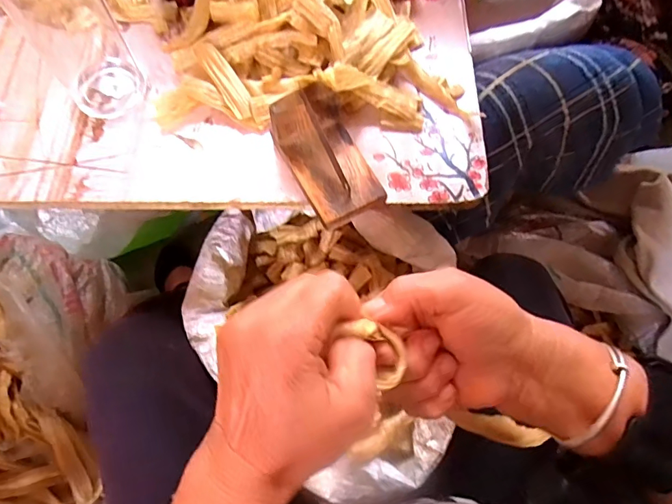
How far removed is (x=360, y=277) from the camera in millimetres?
440

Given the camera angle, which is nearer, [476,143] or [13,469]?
[476,143]

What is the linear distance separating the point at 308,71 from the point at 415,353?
30.9 centimetres

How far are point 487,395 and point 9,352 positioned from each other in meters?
0.65

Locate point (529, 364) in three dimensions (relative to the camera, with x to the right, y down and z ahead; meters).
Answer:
(0.105, 0.060, 0.242)

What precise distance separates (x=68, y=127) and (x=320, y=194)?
253 mm

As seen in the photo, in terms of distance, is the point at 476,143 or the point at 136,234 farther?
the point at 136,234

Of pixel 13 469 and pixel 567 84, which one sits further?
pixel 13 469

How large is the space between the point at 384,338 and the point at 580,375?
107 mm

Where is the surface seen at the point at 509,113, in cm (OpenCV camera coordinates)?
(18.8, -15.0, 48.4)

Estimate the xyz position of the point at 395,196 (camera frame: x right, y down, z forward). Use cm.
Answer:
(5.4, -5.0, 40.5)

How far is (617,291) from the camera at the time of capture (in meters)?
0.70

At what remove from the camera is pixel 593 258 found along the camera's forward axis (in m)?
0.71

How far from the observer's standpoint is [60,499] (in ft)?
2.21

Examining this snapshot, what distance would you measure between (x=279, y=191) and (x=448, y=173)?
156 millimetres

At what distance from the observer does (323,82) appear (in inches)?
14.67

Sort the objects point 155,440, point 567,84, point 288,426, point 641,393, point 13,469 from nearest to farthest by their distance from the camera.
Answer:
point 288,426 → point 641,393 → point 155,440 → point 567,84 → point 13,469

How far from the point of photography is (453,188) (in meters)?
0.41

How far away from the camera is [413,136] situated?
428mm

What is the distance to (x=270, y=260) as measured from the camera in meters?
0.51

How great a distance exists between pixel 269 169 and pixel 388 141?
116 mm

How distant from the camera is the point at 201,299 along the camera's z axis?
456mm

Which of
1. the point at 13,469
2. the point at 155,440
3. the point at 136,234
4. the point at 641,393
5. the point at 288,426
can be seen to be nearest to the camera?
the point at 288,426
